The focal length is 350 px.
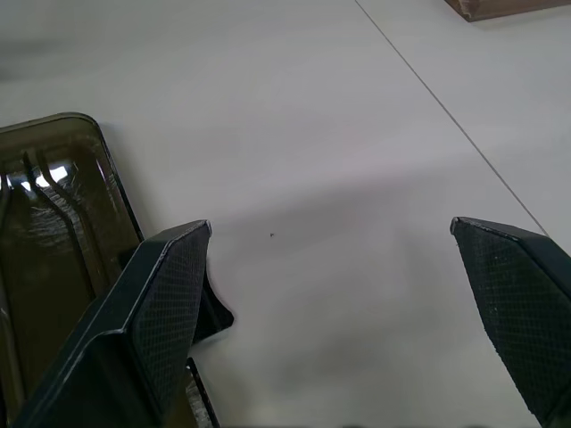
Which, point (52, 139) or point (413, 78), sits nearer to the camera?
point (52, 139)

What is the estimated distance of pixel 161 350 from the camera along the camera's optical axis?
65 millimetres

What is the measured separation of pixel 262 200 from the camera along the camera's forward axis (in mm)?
158

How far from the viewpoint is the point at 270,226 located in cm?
15.0

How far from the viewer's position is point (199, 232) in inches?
3.73

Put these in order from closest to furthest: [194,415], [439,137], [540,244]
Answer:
1. [540,244]
2. [194,415]
3. [439,137]

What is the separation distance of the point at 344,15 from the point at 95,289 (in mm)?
248

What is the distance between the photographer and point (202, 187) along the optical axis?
0.159m

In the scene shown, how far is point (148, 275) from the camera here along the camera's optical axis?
0.066 m

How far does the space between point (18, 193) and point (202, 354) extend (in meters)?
0.109

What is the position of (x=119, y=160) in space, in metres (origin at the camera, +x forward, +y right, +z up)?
(0.164, -0.076, 0.025)

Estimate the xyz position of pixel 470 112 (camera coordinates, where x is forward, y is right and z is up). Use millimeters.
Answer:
(216, 117, 62)

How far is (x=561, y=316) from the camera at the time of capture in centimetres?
6.1

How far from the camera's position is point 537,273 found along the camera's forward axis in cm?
6.7

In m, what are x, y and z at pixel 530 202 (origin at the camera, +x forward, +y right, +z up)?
(0.180, 0.129, 0.005)

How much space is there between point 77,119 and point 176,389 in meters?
0.147

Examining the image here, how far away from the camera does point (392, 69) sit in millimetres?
230

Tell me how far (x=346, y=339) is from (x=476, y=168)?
0.414ft

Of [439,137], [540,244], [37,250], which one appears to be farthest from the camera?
[439,137]

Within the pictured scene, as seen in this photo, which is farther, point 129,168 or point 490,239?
point 129,168

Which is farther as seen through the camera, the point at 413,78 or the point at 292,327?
the point at 413,78
